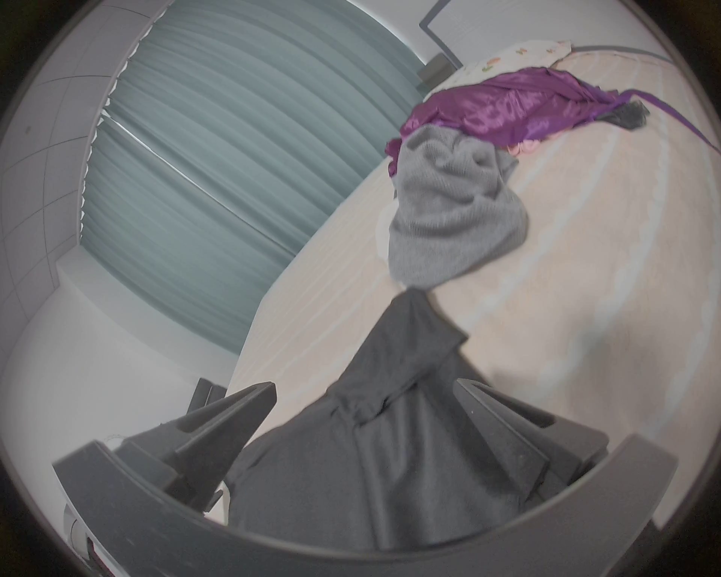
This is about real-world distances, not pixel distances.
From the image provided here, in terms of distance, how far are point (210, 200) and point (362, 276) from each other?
1.519m

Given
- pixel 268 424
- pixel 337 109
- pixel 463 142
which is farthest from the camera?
pixel 337 109

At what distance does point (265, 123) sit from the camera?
0.936 meters

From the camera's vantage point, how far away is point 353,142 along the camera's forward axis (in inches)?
43.34

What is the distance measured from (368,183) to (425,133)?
2.345ft

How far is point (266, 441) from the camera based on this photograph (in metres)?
0.256

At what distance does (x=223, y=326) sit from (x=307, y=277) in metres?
1.864

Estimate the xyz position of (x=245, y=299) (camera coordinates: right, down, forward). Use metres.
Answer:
(-1.102, 0.109, 1.701)

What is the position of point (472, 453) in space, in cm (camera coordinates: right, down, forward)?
(7.2, 10.7, 9.1)

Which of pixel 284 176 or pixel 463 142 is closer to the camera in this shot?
pixel 463 142

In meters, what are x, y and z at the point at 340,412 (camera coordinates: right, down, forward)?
(-0.022, 0.134, 0.189)

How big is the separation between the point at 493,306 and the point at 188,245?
6.549ft

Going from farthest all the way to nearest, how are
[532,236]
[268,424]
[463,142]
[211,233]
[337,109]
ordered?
[211,233] > [337,109] > [268,424] > [463,142] > [532,236]

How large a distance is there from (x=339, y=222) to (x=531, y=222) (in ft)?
2.343

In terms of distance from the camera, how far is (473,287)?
0.547 ft

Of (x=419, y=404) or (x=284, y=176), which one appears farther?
(x=284, y=176)

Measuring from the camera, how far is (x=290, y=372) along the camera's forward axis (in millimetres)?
349

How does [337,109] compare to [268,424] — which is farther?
[337,109]

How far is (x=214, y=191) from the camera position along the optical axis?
111.9 centimetres

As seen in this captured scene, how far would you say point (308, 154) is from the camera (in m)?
1.101

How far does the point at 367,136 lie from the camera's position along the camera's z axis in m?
1.089

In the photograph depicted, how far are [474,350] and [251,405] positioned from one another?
0.498 feet

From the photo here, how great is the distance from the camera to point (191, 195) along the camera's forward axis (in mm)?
1093
